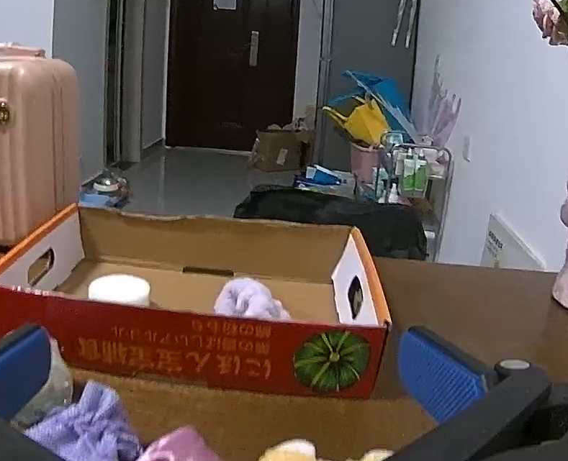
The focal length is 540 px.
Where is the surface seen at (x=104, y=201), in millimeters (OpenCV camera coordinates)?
(-1029, -165, 2957)

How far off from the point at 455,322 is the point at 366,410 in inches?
7.60

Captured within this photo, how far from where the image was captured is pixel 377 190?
2423 millimetres

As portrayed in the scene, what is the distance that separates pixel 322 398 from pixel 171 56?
465.7 cm

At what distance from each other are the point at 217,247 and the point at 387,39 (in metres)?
2.626

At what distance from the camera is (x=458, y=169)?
1955mm

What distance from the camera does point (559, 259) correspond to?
1.088 metres

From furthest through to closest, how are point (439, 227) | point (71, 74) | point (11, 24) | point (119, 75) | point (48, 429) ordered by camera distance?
point (119, 75), point (11, 24), point (439, 227), point (71, 74), point (48, 429)

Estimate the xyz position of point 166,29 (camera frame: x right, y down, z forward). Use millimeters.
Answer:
(-1033, -1806, 4507)

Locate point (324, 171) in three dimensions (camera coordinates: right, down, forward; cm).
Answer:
(22.8, -32.9, 300.7)

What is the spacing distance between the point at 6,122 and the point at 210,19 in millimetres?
4344

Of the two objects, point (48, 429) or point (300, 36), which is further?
point (300, 36)

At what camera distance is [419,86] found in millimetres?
2752

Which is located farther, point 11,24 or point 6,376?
point 11,24

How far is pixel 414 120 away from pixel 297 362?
2.595 meters

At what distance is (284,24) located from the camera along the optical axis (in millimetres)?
4500

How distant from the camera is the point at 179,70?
4.658 meters

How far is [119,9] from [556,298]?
3750 mm

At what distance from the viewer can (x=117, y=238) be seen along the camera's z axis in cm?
59.8

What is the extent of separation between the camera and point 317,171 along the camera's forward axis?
3.010 metres

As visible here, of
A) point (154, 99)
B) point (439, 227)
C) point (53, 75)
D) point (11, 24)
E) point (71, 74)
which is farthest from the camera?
point (154, 99)

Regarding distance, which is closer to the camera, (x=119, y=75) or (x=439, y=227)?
(x=439, y=227)

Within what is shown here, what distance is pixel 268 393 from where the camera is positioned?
1.331 ft
